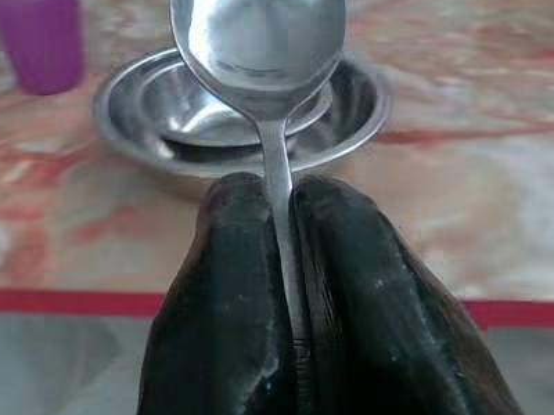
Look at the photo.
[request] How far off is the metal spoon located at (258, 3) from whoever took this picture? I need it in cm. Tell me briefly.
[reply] About 12.2 cm.
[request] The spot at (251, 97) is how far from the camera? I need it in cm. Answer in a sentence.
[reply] That's 12.2 cm.
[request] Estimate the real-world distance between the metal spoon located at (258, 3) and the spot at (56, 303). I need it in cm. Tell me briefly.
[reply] Estimated: 17.4 cm.
